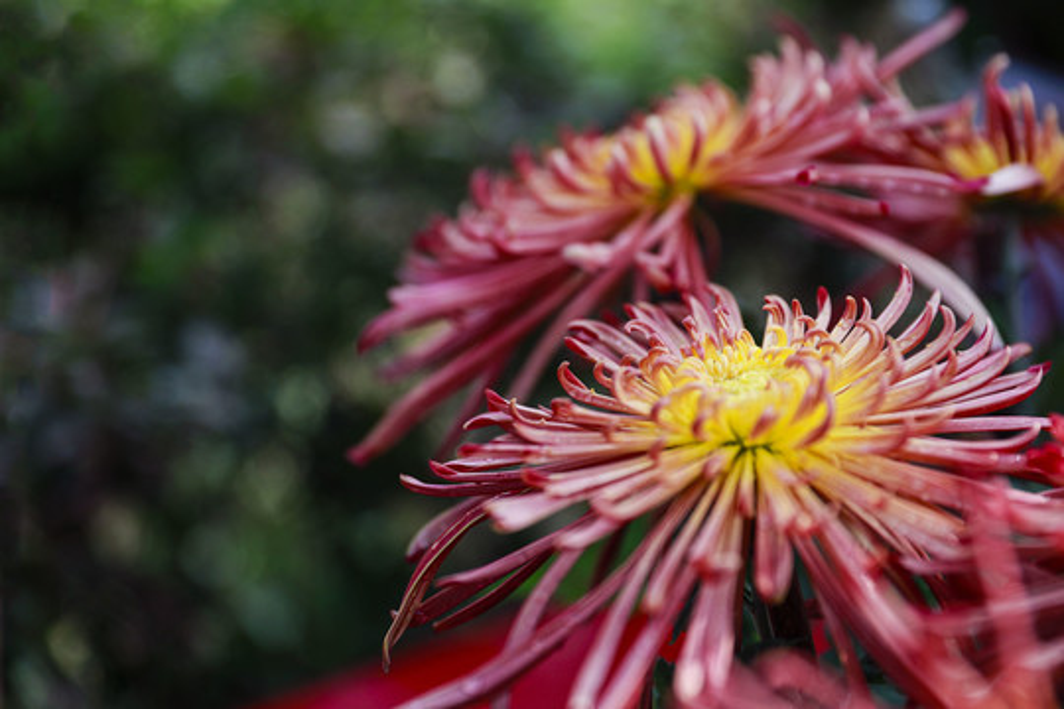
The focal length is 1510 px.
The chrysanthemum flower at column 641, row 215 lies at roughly 30.9 cm from the camera.
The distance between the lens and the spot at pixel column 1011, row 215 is 32.2 cm.
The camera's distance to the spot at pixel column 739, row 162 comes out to 29.7 cm.
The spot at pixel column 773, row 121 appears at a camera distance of 29.7 cm.
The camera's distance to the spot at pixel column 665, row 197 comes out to 30.8 cm.
